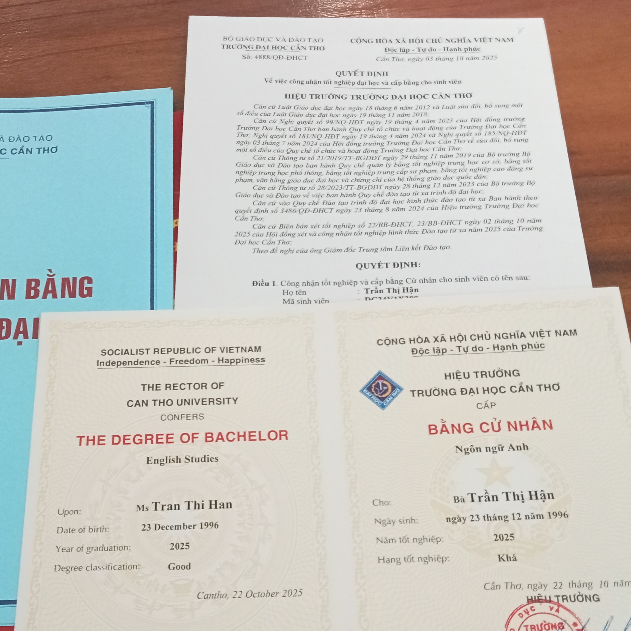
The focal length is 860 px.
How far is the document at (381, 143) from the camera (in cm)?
44.7
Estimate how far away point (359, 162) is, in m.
0.445
